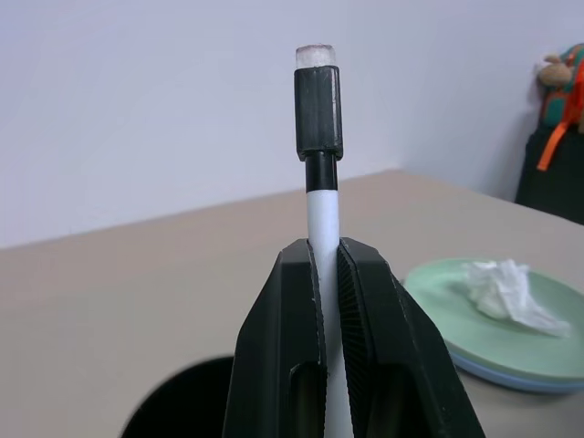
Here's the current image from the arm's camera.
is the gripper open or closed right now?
it's closed around something.

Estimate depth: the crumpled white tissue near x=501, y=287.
326 mm

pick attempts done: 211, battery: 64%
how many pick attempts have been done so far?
211 pick attempts

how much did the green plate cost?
i can't tell its price from a photo.

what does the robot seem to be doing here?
holding up a marker

